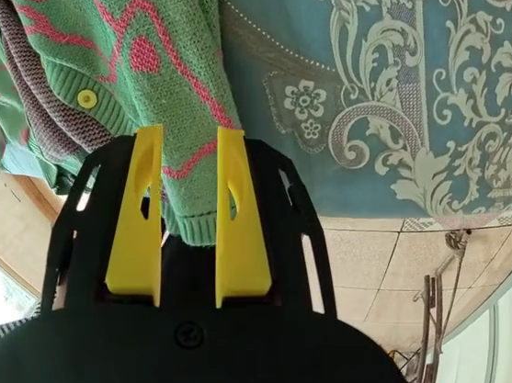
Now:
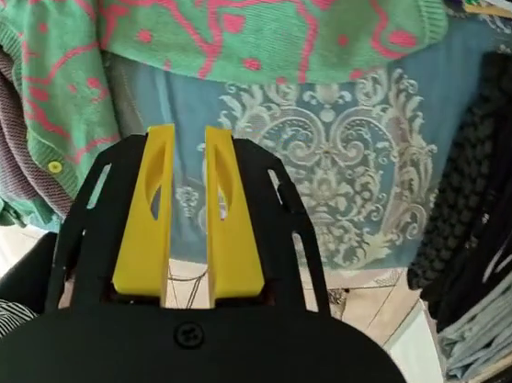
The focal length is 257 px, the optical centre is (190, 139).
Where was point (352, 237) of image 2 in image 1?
out of view
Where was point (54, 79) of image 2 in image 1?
out of view
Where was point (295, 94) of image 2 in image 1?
out of view
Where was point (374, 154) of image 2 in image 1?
out of view
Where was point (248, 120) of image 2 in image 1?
out of view
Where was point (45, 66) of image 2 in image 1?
out of view
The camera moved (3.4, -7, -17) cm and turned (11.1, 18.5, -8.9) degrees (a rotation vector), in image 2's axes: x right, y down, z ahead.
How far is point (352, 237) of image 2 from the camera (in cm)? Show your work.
Match in image 1: out of view, so can't triangulate
Depth ≈ 34.5 cm
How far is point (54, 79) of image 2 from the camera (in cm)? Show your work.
Match in image 1: out of view, so can't triangulate
Depth ≈ 34.1 cm
